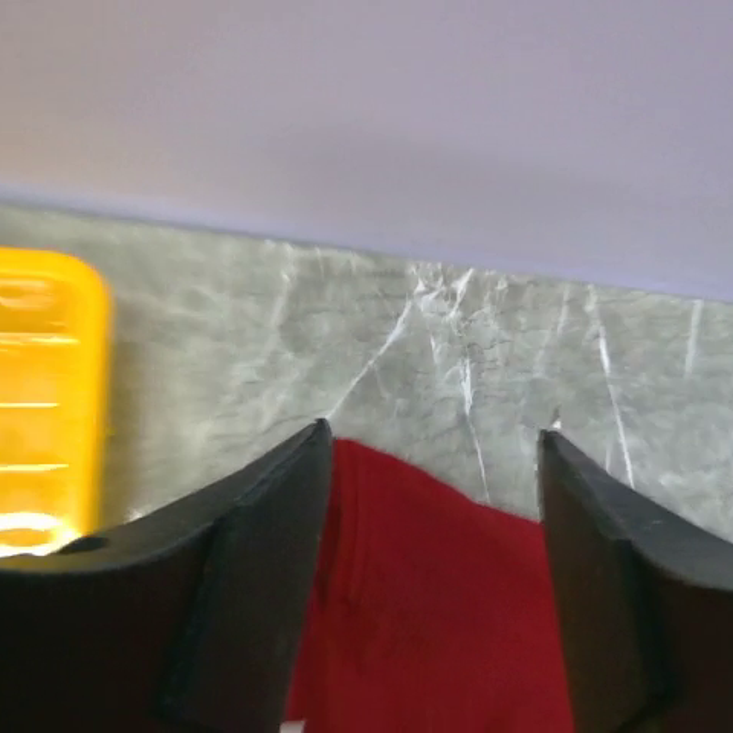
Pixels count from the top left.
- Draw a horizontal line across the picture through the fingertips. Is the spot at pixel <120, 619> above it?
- no
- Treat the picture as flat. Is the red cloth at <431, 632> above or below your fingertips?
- below
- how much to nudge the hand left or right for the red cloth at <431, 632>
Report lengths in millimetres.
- 7 millimeters to the left
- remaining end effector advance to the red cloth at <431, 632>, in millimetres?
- 7 millimeters
